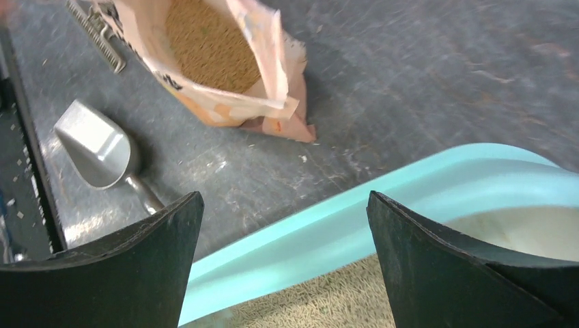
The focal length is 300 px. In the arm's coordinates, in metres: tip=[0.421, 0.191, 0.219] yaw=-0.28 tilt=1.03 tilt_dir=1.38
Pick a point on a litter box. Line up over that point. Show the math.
Litter box: pixel (467, 169)
Where the gripper would land: (311, 203)
Offset right in the image ~ 0.130 m
Offset up in the image ~ 0.025 m
Image right, in the arm's axes = (cos(yaw), sin(yaw)) = (cos(-0.28), sin(-0.28)) = (0.961, -0.276)
Image up, in the arm's axes = (-sin(yaw), cos(yaw)) = (0.276, 0.961)
Move = offset right * image right + offset up * image up = 0.130 * (0.961, -0.276) + 0.025 * (0.276, 0.961) = (0.132, -0.012) m
Goal = tip + move = (0.421, 0.191) + (0.132, -0.012) = (0.553, 0.179) m
Length of the move = sqrt(0.132**2 + (-0.012)**2) = 0.133 m
Lined up before the move (within 0.02 m)? 0.133 >= 0.02, so no
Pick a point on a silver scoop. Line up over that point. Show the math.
Silver scoop: pixel (101, 149)
Where the gripper would land: (311, 203)
Offset right in the image ~ -0.291 m
Offset up in the image ~ 0.075 m
Image right, in the arm's axes = (cos(yaw), sin(yaw)) = (cos(-0.28), sin(-0.28)) = (0.961, -0.276)
Image up, in the arm's axes = (-sin(yaw), cos(yaw)) = (0.276, 0.961)
Move = offset right * image right + offset up * image up = -0.291 * (0.961, -0.276) + 0.075 * (0.276, 0.961) = (-0.259, 0.152) m
Goal = tip + move = (0.421, 0.191) + (-0.259, 0.152) = (0.162, 0.343) m
Length of the move = sqrt((-0.259)**2 + 0.152**2) = 0.300 m
Lined up before the move (within 0.02 m)? 0.300 >= 0.02, so no
